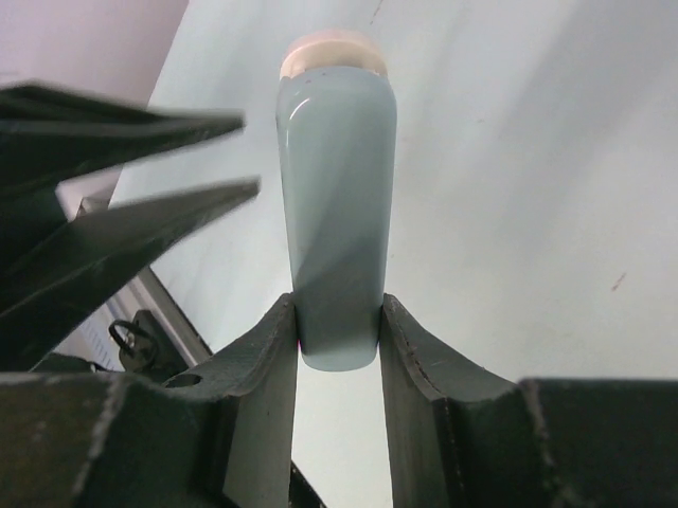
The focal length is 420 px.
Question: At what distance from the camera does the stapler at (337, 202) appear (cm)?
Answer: Approximately 10.7 centimeters

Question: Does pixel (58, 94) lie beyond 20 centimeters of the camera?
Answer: No

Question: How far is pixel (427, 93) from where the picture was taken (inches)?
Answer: Approximately 10.7 inches

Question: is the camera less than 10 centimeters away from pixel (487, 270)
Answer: No

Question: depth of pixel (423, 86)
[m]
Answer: Approximately 0.274 meters

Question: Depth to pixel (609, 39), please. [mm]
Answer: Approximately 214 millimeters

